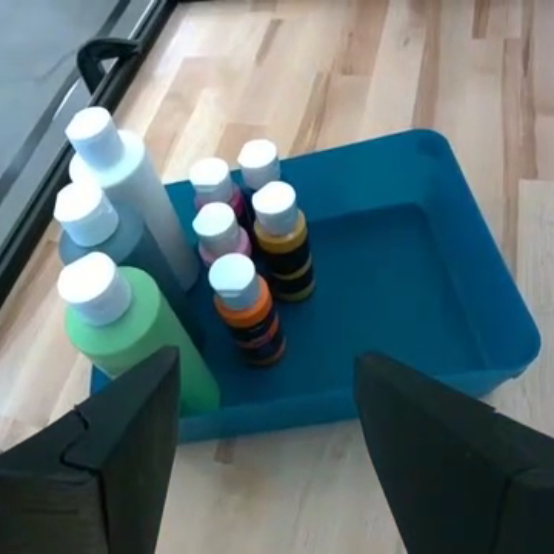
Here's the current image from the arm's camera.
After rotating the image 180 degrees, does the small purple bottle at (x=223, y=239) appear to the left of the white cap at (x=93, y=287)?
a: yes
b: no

a

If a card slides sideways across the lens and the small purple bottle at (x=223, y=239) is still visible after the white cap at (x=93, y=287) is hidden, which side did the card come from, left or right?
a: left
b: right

a

